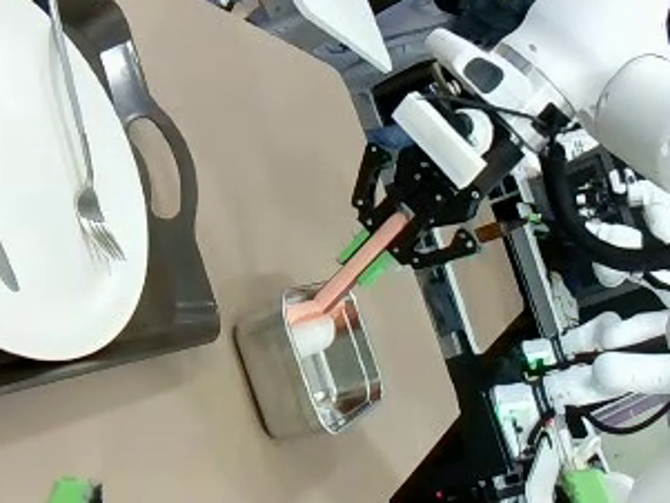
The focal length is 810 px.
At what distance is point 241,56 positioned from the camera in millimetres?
904

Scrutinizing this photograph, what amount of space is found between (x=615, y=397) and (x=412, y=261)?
5.273 feet

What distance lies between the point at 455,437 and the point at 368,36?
3.425 ft

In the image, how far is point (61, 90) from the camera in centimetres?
52.2

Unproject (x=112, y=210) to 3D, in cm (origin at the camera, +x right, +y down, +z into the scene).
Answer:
(-14.9, -2.8, 53.0)

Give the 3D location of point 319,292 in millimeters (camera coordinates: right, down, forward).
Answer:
(-13, 35, 693)

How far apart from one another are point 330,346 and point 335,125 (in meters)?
0.46

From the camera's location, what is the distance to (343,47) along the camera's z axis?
5.040 feet

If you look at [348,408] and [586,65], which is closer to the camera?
[586,65]

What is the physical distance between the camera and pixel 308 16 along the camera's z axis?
1.34 m

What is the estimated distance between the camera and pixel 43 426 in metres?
0.43

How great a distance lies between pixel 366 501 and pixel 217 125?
407 mm

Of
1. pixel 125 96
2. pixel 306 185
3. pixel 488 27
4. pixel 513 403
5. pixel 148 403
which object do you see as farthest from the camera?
pixel 488 27

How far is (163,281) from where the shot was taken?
583 millimetres

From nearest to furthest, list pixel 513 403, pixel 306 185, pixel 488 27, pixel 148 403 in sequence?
1. pixel 148 403
2. pixel 306 185
3. pixel 513 403
4. pixel 488 27

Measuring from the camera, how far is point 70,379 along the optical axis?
462mm

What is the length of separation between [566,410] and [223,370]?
5.805 ft

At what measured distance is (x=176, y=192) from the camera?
0.67 m

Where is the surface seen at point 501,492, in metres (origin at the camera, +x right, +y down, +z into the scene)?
(0.447, 0.641, 2.060)

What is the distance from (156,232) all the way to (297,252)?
28.1 cm

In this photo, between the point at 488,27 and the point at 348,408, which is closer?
the point at 348,408

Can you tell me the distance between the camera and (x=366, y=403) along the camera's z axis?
0.77m

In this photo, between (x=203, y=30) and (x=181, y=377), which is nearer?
(x=181, y=377)
